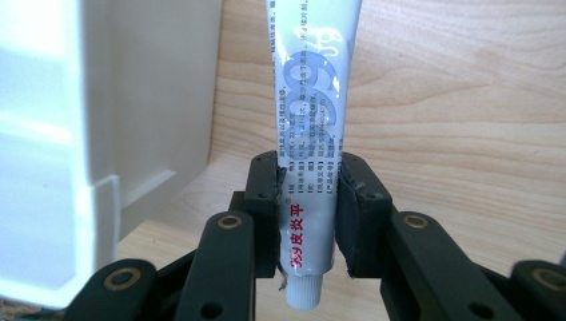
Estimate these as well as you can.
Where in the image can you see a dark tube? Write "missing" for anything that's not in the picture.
missing
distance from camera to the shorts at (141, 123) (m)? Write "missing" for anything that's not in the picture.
missing
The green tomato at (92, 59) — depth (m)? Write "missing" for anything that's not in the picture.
missing
